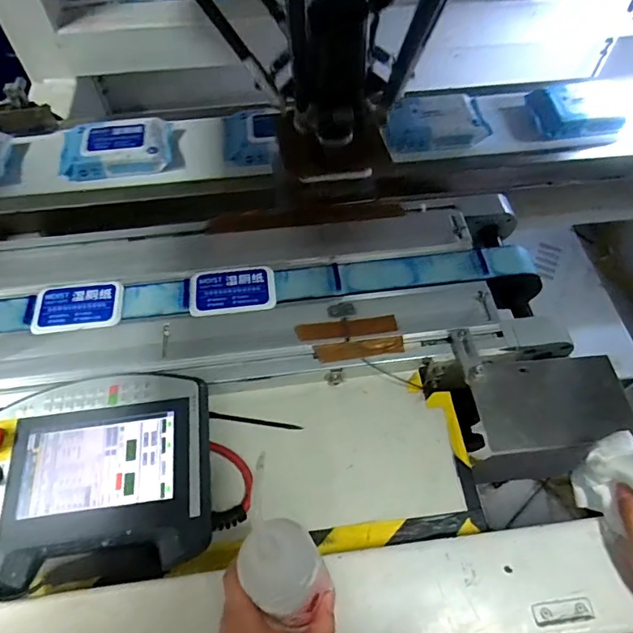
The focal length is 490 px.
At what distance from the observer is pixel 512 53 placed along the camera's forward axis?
153.6 centimetres

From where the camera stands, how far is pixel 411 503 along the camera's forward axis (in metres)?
0.549

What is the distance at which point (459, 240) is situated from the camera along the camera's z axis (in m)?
0.678

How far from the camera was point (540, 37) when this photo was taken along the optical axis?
142.8 centimetres

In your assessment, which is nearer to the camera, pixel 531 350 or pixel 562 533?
pixel 562 533

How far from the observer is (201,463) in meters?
0.504

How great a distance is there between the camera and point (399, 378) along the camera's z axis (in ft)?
1.978

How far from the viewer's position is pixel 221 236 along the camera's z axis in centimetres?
71.1

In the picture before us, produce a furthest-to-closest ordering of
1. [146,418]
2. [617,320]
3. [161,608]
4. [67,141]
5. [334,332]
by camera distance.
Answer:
[617,320]
[67,141]
[334,332]
[146,418]
[161,608]

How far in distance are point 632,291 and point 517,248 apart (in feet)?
2.899

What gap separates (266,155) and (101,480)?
1.788ft

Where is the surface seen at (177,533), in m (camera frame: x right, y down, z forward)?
(-0.134, 0.210, 0.470)

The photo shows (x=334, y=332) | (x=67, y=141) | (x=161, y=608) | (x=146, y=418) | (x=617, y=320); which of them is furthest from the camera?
(x=617, y=320)

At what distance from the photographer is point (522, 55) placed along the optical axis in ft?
4.957

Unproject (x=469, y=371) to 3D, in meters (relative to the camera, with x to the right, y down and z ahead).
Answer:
(0.177, 0.063, 0.565)

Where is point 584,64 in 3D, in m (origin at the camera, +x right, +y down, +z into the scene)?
(0.719, -0.676, 1.306)

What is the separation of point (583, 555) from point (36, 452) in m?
0.561

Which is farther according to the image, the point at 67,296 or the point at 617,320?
the point at 617,320

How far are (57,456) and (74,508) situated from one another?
0.061 m

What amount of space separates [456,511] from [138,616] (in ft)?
1.101

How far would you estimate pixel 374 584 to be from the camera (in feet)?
1.514

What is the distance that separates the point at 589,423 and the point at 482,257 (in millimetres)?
244
